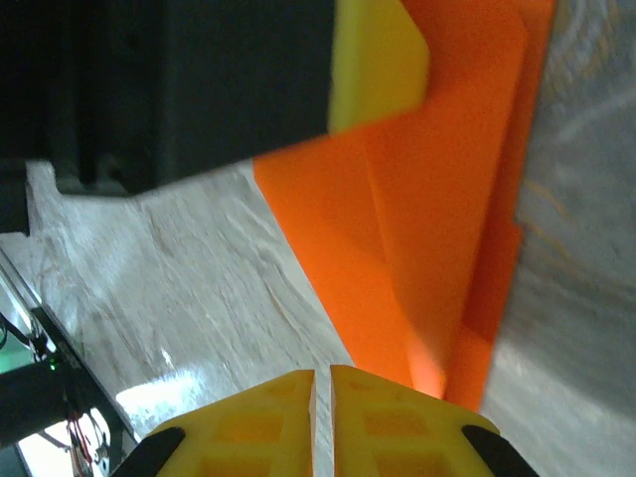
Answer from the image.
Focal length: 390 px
[request] which is deeper the spot at pixel column 440, row 96 or the spot at pixel column 327, row 61
[reply] The spot at pixel column 440, row 96
[request] Looking at this photo, what's the depth of the spot at pixel column 420, row 137? No need to be exact. Spell it out.
[reply] One hundred ten millimetres
[request] Give me the depth of the spot at pixel column 78, row 126. No need to be exact. Spell it out.
[reply] Seventy-four millimetres
[request] What's the depth to the spot at pixel column 241, row 328? No need to be exact. Spell it out.
[reply] One hundred eighty-three millimetres
[request] From this vantage point, how far off is the spot at pixel column 218, row 262? No need to be exact. Spell it out.
[reply] One hundred eighty-seven millimetres
[request] Tell me how far into the scene the spot at pixel column 367, row 23 sits, measured from the camera. No need to be exact. Spell it out.
[reply] Seventy-seven millimetres
[request] The spot at pixel column 327, row 61 and the spot at pixel column 367, row 23: distance? No need to be exact. Spell it out.
[reply] Twelve millimetres
